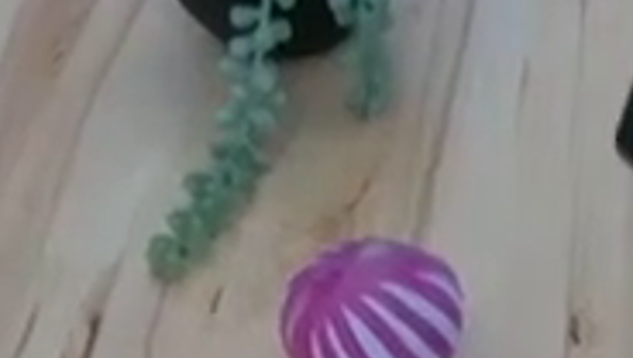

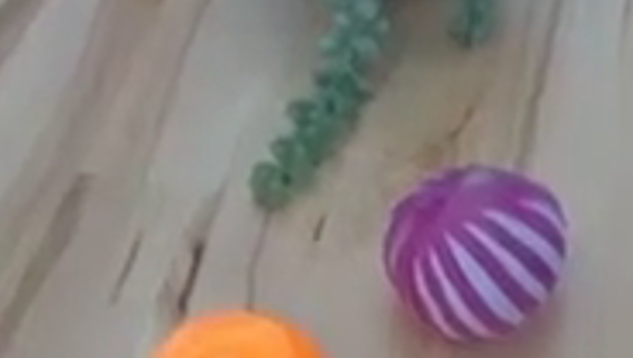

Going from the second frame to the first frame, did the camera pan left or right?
right
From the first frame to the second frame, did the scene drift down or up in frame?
up
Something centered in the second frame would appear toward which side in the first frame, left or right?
left
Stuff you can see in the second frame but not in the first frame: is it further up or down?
down
